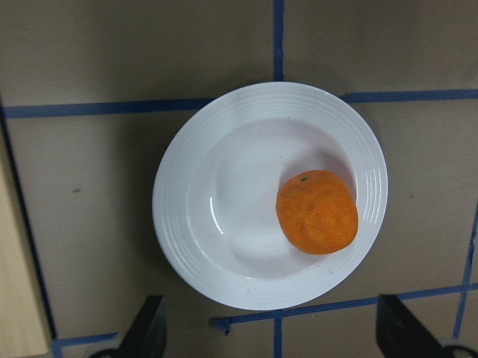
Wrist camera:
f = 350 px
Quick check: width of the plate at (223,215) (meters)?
0.237m
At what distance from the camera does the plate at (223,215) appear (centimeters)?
35.8cm
